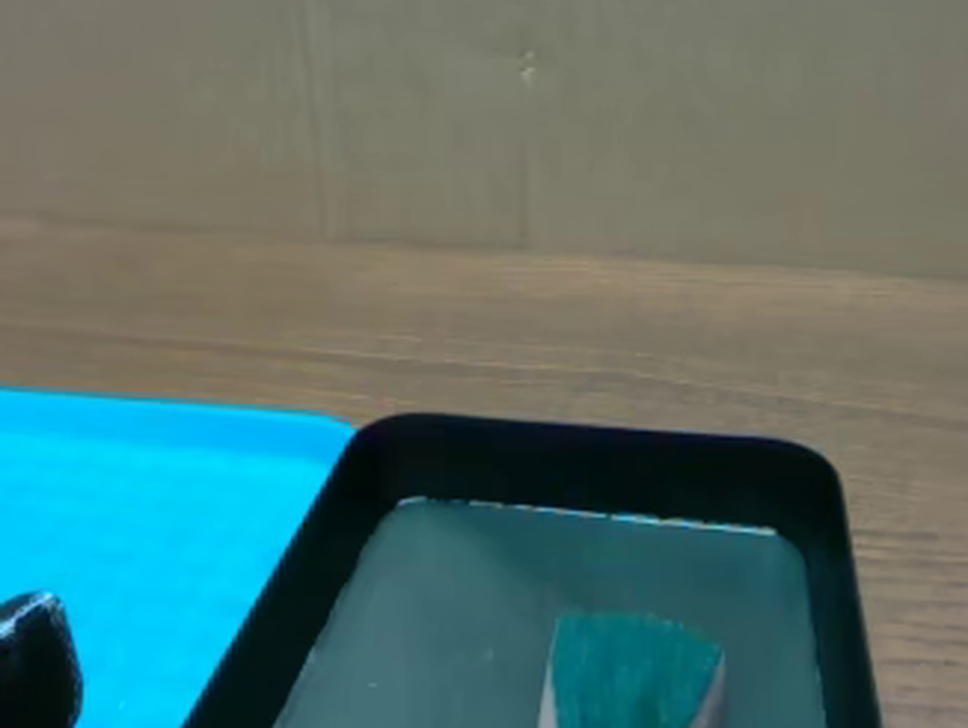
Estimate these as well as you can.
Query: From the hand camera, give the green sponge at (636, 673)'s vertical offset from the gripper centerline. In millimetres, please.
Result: Shift 152 millimetres down to line up.
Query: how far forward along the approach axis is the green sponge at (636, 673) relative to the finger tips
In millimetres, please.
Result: The green sponge at (636, 673): 143 millimetres.
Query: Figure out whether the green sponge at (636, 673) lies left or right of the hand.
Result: For the green sponge at (636, 673), it's right.
